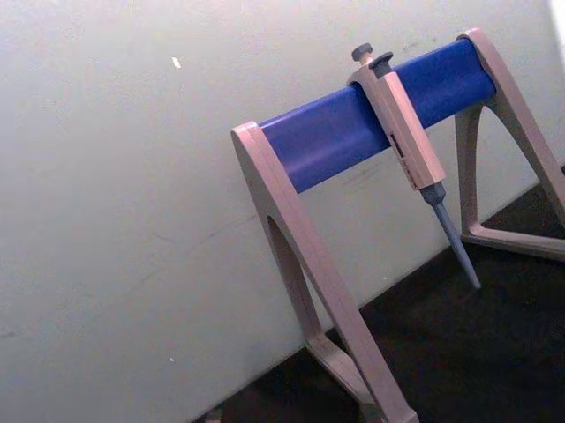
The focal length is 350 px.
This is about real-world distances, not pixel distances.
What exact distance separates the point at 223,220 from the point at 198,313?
0.107 meters

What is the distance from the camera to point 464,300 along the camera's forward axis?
0.926 ft

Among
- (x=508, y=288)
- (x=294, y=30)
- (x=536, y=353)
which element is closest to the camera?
(x=536, y=353)

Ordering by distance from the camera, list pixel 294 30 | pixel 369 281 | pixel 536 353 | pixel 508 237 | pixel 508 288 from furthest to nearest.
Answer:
1. pixel 369 281
2. pixel 294 30
3. pixel 508 237
4. pixel 508 288
5. pixel 536 353

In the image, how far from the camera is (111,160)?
336 millimetres

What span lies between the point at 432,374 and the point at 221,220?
24.5 cm

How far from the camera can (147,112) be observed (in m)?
0.341

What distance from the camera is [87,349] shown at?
353 millimetres

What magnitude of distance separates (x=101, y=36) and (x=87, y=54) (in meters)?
0.020

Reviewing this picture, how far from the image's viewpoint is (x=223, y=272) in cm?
38.9

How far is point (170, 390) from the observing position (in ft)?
1.265

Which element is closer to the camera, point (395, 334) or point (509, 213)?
point (395, 334)

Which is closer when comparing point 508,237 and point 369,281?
point 508,237

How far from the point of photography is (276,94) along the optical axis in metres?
0.381

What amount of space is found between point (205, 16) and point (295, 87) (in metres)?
0.116

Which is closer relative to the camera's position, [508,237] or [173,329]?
[508,237]

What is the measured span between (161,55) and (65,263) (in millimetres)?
224

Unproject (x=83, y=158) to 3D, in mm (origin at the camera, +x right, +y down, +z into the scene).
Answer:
(-190, -46, 328)

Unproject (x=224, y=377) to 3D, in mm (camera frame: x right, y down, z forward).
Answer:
(-69, 201, 405)

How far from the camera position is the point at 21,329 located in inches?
12.99

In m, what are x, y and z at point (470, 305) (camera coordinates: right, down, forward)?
(0.147, 0.078, 0.272)

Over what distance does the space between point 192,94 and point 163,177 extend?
8.9cm

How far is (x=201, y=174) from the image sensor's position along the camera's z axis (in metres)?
0.367
